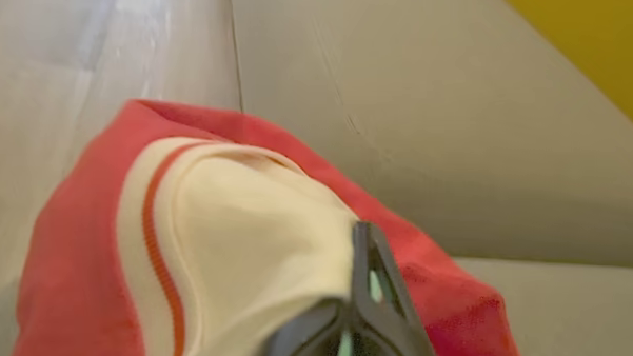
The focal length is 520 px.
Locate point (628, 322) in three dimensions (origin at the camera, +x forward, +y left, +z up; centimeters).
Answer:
(38.3, -23.2, -10.8)

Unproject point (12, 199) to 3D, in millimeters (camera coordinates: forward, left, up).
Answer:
(771, 433, -31)

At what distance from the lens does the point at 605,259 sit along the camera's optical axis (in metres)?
0.610

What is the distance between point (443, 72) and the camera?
26.40 inches

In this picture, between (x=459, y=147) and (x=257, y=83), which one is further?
(x=257, y=83)

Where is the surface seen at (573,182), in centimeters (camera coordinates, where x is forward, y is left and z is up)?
(58.3, -29.2, -0.6)

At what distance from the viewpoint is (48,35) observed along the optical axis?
1121 mm

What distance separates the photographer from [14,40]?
1.070 m

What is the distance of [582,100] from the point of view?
0.753 meters

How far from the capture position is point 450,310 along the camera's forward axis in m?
0.202

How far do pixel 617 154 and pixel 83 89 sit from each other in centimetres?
91.6

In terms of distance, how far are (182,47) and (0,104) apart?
0.442m

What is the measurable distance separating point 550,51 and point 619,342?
26.12 inches

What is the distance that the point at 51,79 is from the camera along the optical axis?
100.9 centimetres

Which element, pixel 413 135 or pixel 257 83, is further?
pixel 257 83

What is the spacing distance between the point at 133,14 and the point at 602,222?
1.151 metres

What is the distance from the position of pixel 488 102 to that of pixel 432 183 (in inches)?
7.77

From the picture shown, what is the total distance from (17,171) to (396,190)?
24.29 inches

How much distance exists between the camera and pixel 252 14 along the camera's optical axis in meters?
0.997

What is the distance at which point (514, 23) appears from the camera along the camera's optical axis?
96.6cm
